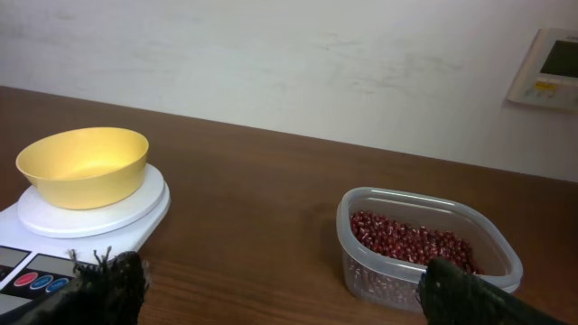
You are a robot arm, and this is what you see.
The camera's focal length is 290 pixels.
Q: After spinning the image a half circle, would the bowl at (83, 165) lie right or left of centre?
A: right
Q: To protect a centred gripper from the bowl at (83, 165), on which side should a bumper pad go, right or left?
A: left
